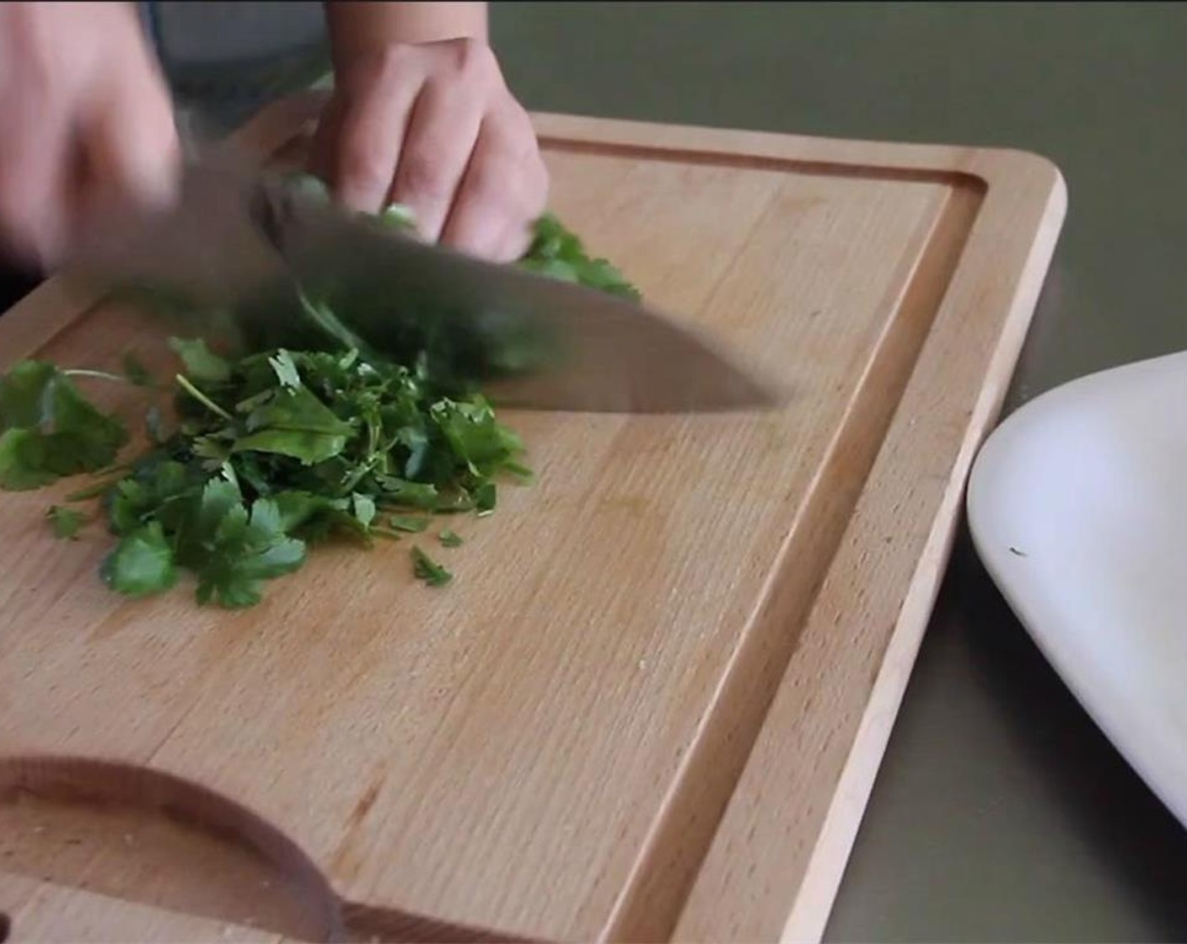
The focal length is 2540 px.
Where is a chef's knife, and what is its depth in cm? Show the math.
Position in the image: (410, 301)
Endpoints: (112, 224), (776, 400)
Apparent size = sqrt((776 - 112)**2 + (400 - 224)**2) = 687 px
True size ~ 22.0 cm
Distance = focal length * true size / apparent size = 2540 * 22.0 / 687 = 81.3 cm
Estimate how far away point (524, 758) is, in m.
0.699
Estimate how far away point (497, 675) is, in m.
0.727
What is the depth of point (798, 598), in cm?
75.2
